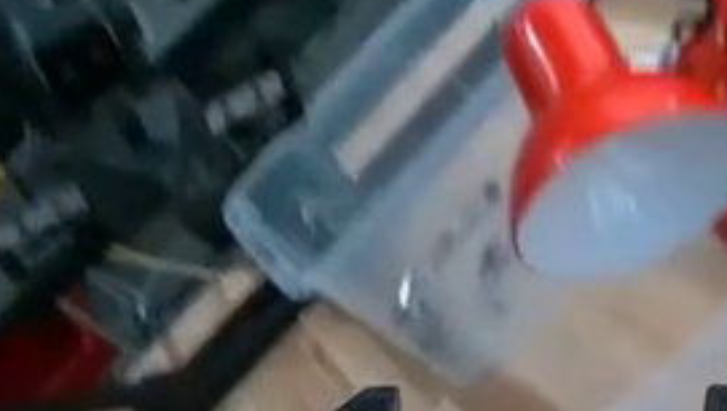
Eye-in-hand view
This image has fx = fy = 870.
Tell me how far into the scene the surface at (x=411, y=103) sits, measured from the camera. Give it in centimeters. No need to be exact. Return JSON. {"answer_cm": 83}
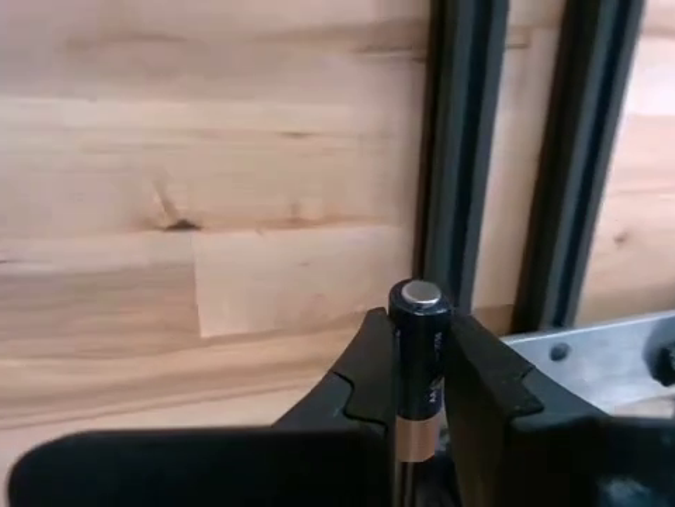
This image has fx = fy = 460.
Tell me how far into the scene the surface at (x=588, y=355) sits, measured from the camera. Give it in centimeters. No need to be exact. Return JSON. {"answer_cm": 21}
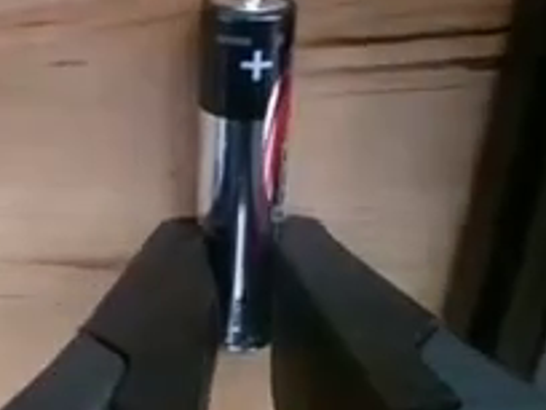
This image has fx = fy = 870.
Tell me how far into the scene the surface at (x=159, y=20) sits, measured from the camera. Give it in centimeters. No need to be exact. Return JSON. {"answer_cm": 9}
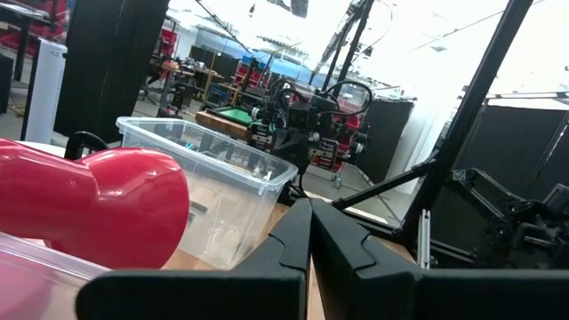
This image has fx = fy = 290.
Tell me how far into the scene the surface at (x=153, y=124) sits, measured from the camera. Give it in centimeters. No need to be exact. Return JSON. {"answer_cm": 46}
